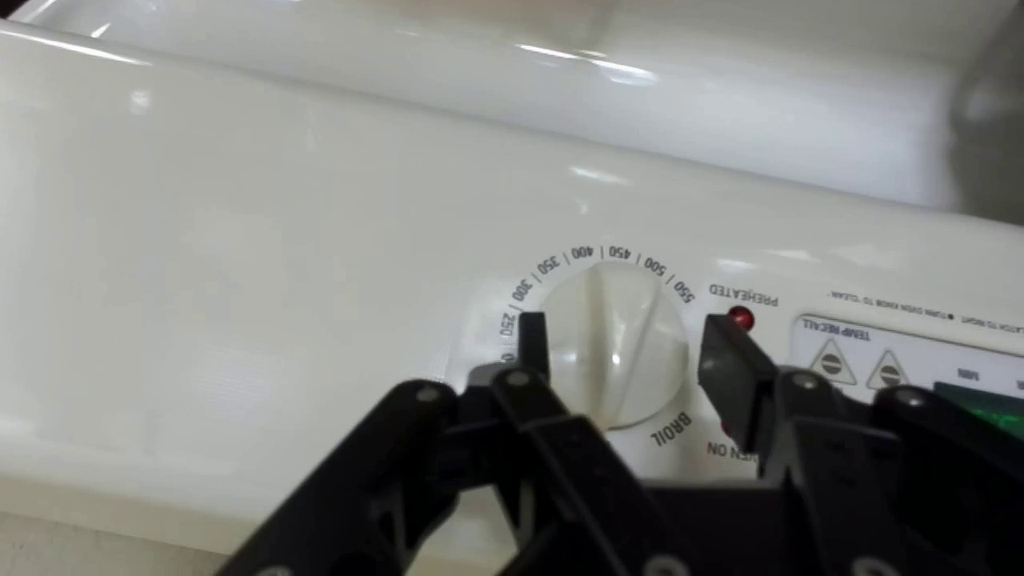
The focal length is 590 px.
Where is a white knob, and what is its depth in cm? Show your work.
Position in the image: (617, 334)
Edge pixels: (580, 274), (645, 417)
Size in pixels = √((645 − 580)² + (417 − 274)²) = 157 px
Actual size ≈ 5.0 cm
Depth = focal length × actual size ÷ size in pixels = 590 × 5.0 ÷ 157 = 18.8 cm
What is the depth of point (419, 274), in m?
0.200
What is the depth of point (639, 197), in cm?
21.5
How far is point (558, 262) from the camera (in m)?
0.204
